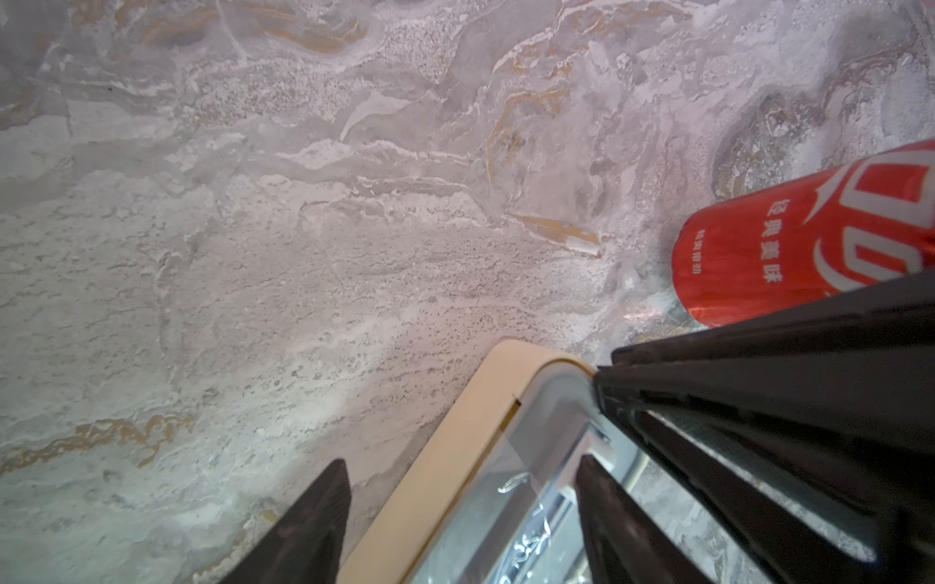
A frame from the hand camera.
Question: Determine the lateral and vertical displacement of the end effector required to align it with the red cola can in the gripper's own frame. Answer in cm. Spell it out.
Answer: thirteen centimetres right / five centimetres up

